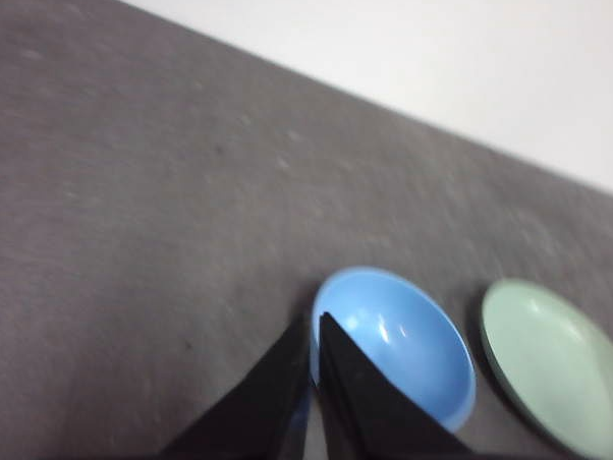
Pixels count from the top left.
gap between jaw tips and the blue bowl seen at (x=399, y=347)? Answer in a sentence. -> The distance separating the blue bowl seen at (x=399, y=347) from the fingertips is 290 millimeters.
